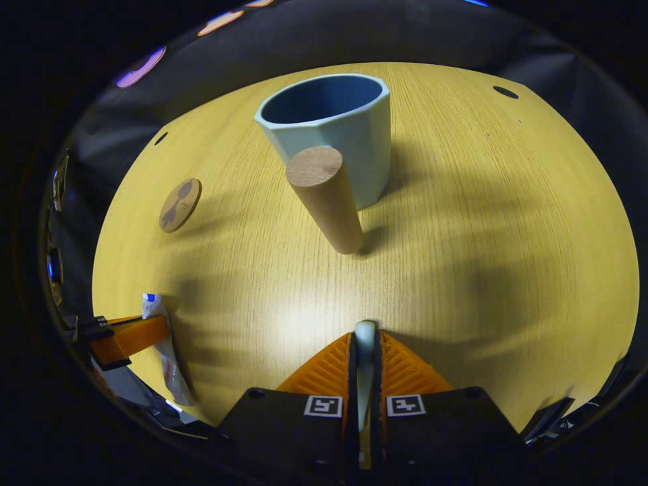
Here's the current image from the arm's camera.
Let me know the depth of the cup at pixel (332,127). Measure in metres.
0.087
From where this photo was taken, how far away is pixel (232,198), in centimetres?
21.4
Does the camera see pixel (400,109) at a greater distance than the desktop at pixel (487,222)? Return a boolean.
true
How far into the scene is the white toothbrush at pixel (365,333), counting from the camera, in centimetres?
12.4
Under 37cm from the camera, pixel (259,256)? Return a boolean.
true
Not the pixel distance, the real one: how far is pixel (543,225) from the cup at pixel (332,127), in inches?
7.7
